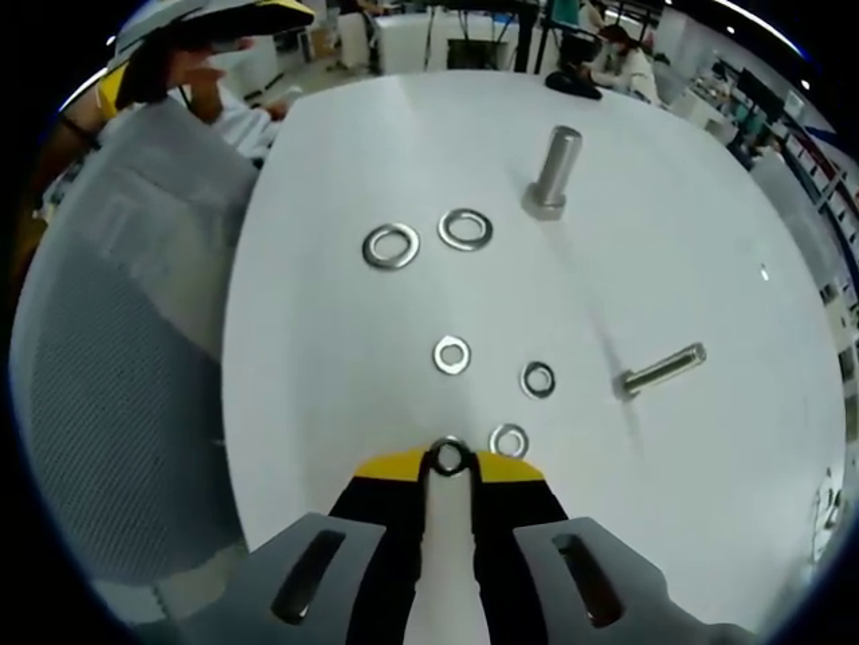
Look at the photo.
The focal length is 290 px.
1. With the gripper opened to 6 cm, will the small washer at <461, 214> fit between the fingers? (yes/no)
yes
2. In this picture, how far from the camera is the small washer at <461, 214>?
approximately 17.7 cm
